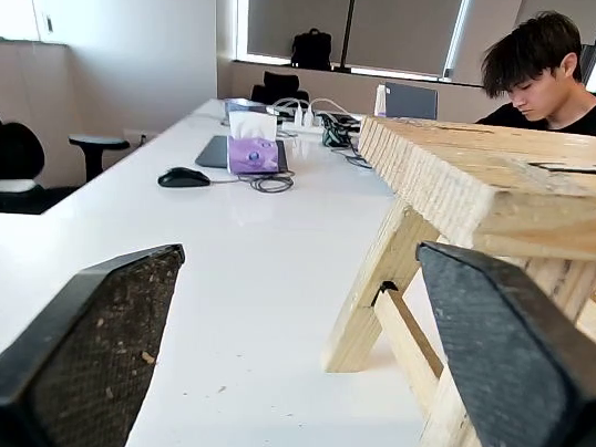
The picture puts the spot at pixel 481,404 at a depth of 6.9 cm.
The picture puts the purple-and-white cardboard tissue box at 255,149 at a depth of 76.3 cm.
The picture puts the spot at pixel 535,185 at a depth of 10.0 cm.
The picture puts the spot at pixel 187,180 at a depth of 69.2 cm.
